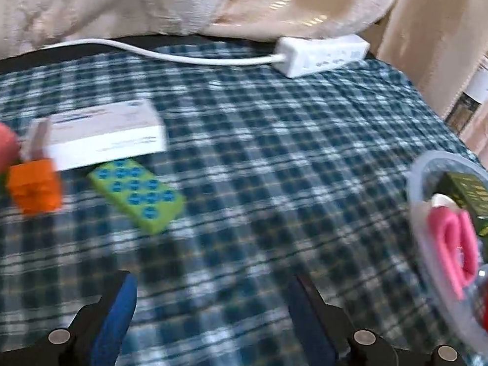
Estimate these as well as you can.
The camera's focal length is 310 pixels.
If a ripple spread out evenly in all directions from the camera, which object would it pass first, the orange block near <34, 184> or the white power strip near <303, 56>?
the orange block
Moving straight from the camera at a steady speed, which of the orange block near <34, 184> or the white power strip would be reached later?
the white power strip
If the arms must not cross, with one working from the image's left and the other from its right, which object goes to the left arm, the orange block near <34, 184> or the white power strip?
the orange block
If I tell someone standing where the camera is to look right of the orange block near <34, 184> to find the white power strip, is that correct advice?
yes
Which of the orange block near <34, 184> or the white power strip has the larger y coordinate if y increases downward in the image?
the orange block
